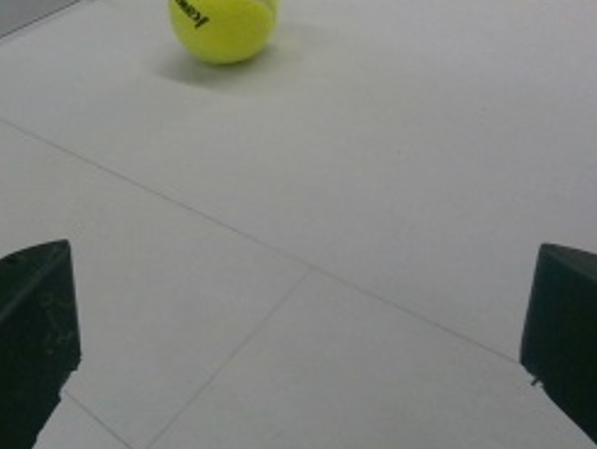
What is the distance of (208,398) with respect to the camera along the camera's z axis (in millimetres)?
170

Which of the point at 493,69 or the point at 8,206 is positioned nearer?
the point at 8,206

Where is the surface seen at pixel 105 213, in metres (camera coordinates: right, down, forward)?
(-0.090, -0.005, 0.242)

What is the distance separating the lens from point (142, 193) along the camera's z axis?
0.251 m

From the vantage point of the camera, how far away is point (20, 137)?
295 millimetres

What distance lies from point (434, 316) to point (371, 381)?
35mm

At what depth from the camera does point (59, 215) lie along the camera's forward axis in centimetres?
24.2

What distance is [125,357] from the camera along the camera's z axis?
18.3 cm

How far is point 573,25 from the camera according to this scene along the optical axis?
348 mm

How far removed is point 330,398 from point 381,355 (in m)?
0.024

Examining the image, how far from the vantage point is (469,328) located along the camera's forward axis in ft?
0.609

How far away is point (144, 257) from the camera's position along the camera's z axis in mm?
220

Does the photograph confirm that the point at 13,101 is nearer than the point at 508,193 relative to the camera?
No

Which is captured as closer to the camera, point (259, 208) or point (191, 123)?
point (259, 208)

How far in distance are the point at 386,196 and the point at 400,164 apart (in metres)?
0.025

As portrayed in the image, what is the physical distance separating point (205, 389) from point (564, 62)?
272mm

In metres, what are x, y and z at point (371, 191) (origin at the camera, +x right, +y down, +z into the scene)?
(0.032, -0.015, 0.242)

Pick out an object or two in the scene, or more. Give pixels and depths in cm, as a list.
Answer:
- yellow tennis ball (222,6): 30.0 cm
